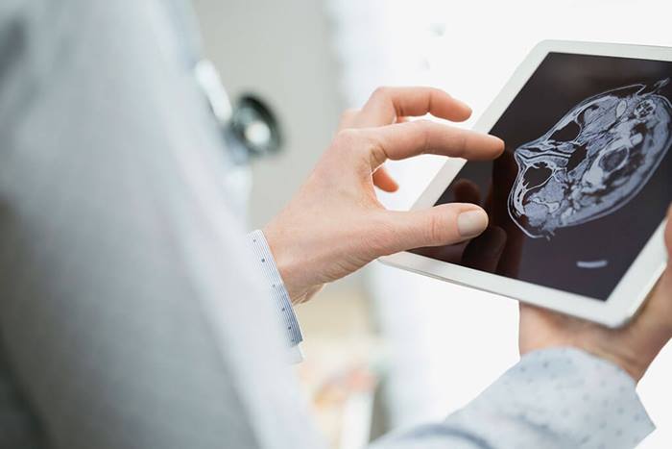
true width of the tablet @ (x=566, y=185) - 170 millimetres
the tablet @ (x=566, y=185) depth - 664 millimetres
